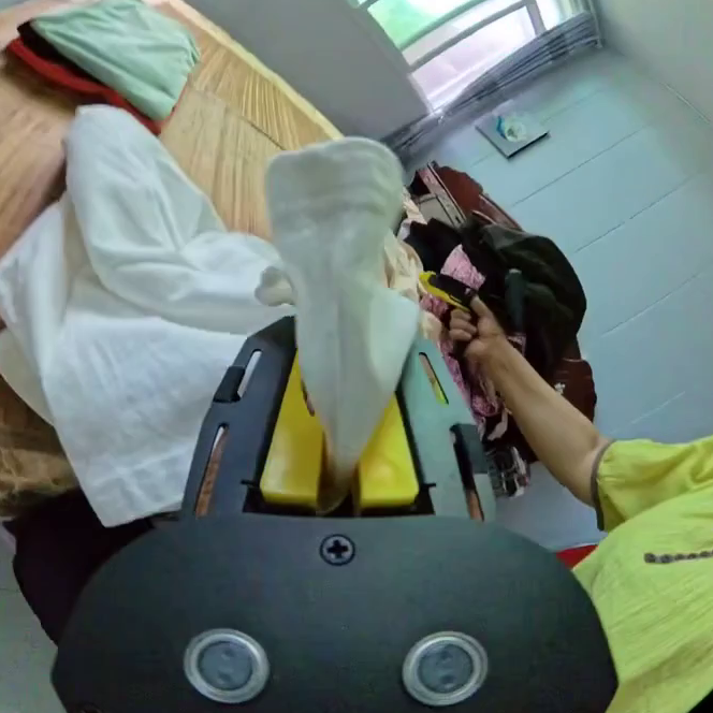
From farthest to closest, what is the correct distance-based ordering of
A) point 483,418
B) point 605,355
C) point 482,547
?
point 605,355 → point 483,418 → point 482,547

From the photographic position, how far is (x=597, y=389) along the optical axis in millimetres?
1627

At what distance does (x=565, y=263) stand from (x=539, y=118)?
2031 mm

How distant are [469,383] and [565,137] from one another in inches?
92.59

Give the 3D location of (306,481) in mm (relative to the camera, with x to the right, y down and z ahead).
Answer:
(-11, 30, 68)

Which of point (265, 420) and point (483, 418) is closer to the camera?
point (265, 420)

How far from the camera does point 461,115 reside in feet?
7.089

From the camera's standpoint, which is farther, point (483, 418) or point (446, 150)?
point (446, 150)

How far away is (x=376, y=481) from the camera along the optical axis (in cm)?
7.0

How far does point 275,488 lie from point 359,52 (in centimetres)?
270.9

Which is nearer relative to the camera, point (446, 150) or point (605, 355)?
point (605, 355)

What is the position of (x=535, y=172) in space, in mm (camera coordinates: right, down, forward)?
(1464, -1407, 1895)

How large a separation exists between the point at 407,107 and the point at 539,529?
347.7 centimetres

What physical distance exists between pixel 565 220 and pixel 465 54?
176.0 cm

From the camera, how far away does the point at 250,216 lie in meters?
0.487

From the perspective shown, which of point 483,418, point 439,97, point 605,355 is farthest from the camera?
point 439,97

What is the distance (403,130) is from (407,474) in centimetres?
310.9

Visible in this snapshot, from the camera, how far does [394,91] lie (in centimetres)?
192.0

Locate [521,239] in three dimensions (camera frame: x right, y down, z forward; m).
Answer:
(0.651, -0.433, 1.029)

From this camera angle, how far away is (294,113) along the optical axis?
102.2cm

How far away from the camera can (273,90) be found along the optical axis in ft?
3.075

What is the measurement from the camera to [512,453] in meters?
1.488

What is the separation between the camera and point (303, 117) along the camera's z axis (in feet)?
3.575
